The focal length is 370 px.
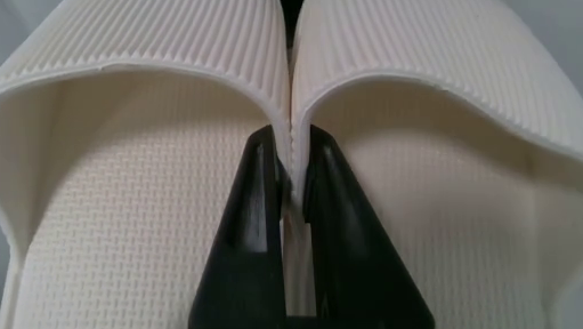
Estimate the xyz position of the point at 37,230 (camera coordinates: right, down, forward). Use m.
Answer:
(-0.092, 0.024, 0.129)

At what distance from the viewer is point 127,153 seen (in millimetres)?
141

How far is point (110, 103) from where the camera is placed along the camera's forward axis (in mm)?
145

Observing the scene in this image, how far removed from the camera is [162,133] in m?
0.14

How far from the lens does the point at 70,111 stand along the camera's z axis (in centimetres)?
14.3

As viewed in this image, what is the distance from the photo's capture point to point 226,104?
0.14 m

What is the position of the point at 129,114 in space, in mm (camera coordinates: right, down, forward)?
(-65, -20, 145)

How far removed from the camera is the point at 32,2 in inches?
17.94

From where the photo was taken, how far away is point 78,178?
0.14m

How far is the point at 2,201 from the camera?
12.1 cm

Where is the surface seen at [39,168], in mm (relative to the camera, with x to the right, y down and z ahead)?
(-97, 2, 137)

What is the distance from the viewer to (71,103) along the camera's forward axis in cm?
14.3
